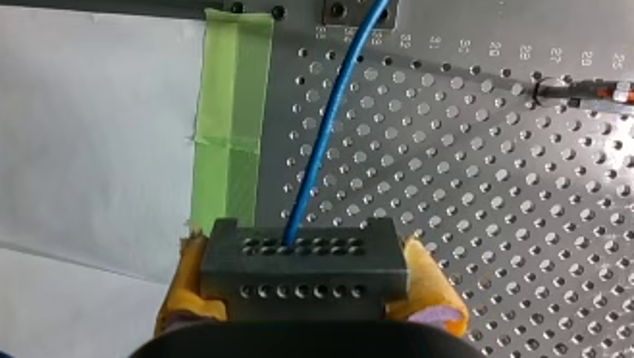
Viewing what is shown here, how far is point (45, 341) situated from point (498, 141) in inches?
15.76

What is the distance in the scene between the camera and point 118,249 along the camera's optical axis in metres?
0.458

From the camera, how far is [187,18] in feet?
1.401

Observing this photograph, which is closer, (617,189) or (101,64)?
(617,189)

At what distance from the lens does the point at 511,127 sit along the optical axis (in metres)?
0.410

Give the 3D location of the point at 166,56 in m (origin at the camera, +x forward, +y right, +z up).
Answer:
(0.429, -0.112, 0.091)

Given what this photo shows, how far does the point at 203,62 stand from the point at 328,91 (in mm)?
95

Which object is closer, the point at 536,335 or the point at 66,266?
the point at 536,335

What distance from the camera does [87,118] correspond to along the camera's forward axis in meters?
0.444

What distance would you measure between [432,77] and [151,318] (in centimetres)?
28.8

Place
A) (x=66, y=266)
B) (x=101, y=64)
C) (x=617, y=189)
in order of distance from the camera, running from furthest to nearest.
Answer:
1. (x=66, y=266)
2. (x=101, y=64)
3. (x=617, y=189)

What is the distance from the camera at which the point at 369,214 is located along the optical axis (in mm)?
431

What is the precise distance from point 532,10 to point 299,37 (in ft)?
0.520

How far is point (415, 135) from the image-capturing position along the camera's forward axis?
1.382 feet

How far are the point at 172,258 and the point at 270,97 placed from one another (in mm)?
149

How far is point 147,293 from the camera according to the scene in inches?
18.13

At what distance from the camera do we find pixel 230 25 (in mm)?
420

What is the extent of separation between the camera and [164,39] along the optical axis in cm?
42.8

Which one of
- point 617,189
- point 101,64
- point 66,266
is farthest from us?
point 66,266

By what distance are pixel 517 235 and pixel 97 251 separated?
12.73 inches

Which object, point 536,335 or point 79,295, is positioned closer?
point 536,335

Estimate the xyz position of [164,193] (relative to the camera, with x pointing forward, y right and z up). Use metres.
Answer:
(0.445, -0.118, -0.011)

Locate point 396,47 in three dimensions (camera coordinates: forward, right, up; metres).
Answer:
(0.410, 0.055, 0.093)
